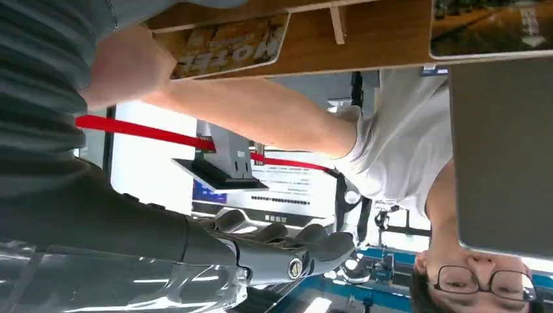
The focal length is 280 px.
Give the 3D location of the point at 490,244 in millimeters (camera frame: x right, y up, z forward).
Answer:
(112, -45, 146)

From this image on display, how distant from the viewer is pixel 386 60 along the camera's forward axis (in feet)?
0.464

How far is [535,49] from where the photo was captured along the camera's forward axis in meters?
0.087

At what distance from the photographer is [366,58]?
14.6 centimetres

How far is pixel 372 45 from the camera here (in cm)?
14.6

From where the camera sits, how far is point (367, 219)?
1.932 m

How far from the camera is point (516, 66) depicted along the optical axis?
0.178 metres

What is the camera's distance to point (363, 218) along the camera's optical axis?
6.207ft

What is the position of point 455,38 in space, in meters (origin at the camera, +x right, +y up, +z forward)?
(0.063, 0.042, 0.099)

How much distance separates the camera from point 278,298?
12.519 feet

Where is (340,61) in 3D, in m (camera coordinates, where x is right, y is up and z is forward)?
(0.034, 0.052, 0.151)

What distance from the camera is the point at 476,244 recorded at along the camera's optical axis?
0.148 metres
